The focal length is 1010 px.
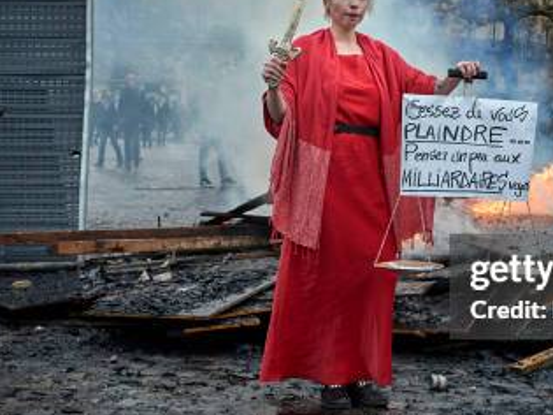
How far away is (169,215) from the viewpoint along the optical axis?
14.6 m

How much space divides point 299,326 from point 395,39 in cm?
1654

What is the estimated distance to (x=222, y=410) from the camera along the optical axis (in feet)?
16.7

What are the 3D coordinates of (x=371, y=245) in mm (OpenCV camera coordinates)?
(463, 184, 4900)

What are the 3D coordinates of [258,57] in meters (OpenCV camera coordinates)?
(-0.36, -3.12, 20.87)

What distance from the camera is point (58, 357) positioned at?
248 inches

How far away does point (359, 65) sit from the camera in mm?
4913

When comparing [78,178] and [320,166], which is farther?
[78,178]

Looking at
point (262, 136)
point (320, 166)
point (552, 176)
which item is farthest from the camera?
point (262, 136)

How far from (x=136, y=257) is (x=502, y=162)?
487cm

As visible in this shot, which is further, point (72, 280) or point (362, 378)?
point (72, 280)

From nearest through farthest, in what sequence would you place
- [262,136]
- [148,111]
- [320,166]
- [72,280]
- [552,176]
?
[320,166], [72,280], [552,176], [262,136], [148,111]

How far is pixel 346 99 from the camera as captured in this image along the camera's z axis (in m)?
4.81

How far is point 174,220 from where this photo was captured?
45.4 feet

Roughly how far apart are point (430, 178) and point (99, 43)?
1353 inches

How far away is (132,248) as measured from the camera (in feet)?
30.3

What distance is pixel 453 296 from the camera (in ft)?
23.7

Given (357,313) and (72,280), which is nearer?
(357,313)

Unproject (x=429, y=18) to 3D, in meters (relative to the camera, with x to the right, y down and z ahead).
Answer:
(3.41, -4.22, 22.14)

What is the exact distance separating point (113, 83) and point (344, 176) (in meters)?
27.1

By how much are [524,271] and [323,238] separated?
2.67 metres

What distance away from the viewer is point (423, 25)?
21938 millimetres

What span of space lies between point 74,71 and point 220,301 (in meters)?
3.69
